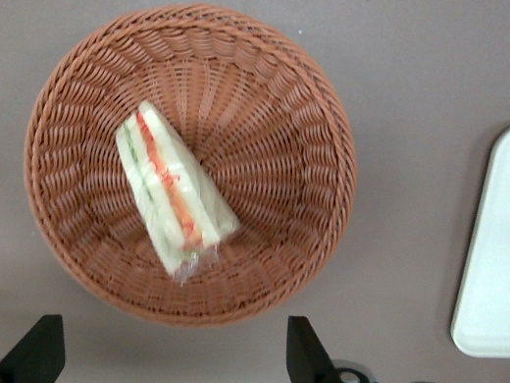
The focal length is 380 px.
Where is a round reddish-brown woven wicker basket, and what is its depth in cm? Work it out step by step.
Location: (255, 108)
Edges: (25, 176), (353, 154)
Apparent span = √((353 - 25)² + (176 - 154)²) = 329 px
Physical span ≈ 28.7 cm
Distance from the camera = focal length × physical span / apparent span = 380 × 28.7 / 329 = 33.1 cm
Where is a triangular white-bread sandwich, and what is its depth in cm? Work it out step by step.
Location: (187, 216)
Edges: (136, 203), (198, 163)
Apparent span = √((198 - 136)² + (203 - 163)²) = 74 px
Physical span ≈ 6.0 cm
Distance from the camera = focal length × physical span / apparent span = 380 × 6.0 / 74 = 30.8 cm
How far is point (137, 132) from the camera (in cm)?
33.0
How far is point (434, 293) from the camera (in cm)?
41.8
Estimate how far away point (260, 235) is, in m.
0.393
